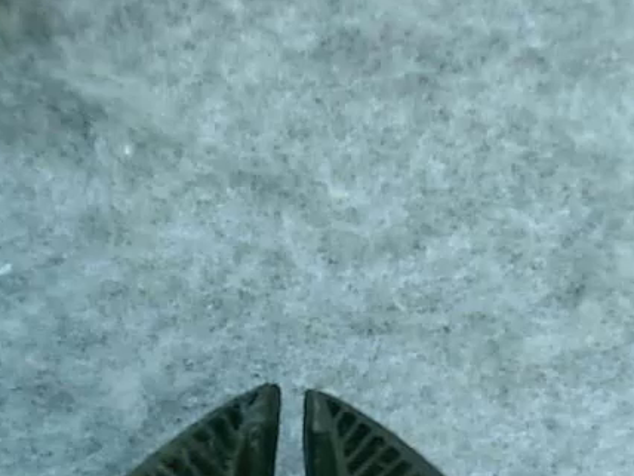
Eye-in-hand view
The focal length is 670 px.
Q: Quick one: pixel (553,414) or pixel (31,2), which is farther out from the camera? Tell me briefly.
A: Pixel (31,2), by depth.
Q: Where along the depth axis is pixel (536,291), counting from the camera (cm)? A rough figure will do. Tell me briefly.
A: 14cm.
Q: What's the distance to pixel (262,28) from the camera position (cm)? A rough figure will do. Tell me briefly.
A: Roughly 15cm.
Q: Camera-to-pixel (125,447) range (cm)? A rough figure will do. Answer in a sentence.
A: I'd estimate 13cm.
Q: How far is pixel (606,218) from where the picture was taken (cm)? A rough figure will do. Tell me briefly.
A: Maybe 14cm.
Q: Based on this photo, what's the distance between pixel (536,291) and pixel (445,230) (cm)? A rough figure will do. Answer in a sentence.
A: It comes to 2cm.
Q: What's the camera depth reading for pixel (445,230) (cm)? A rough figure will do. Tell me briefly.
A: Roughly 14cm from the viewpoint.
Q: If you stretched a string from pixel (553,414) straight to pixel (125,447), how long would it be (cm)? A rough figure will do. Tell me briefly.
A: Just about 9cm.
